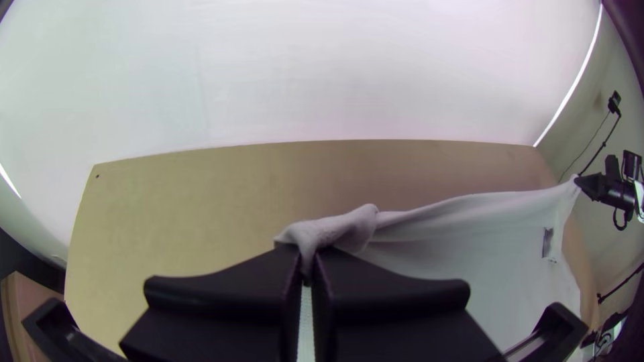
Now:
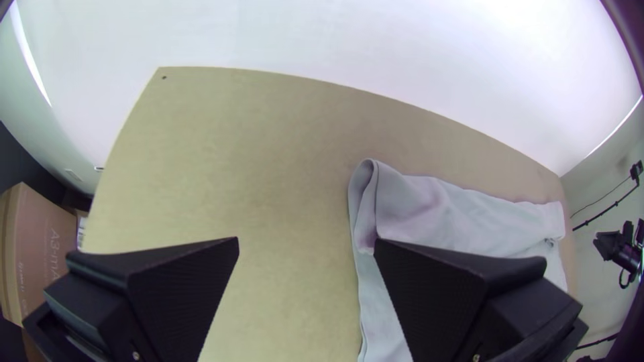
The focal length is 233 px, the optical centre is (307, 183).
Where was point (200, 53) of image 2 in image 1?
[126, 148]
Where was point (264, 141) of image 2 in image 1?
[186, 227]
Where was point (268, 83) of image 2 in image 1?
[187, 164]
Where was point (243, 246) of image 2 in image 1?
hidden
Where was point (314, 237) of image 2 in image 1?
hidden
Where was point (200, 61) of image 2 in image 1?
[129, 154]
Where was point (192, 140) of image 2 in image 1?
[130, 236]
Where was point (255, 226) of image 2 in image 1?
hidden
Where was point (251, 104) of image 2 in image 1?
[173, 190]
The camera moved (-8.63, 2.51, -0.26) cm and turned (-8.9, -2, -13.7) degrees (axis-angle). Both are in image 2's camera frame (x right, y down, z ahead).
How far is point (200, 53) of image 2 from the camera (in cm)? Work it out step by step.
Same point in image 1: (126, 148)
Lens distortion: too large to triangulate
Depth by eye ≈ 25.7 cm
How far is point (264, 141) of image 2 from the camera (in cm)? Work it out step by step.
Same point in image 1: (186, 227)
Lens distortion: too large to triangulate
Depth by eye ≈ 24.3 cm
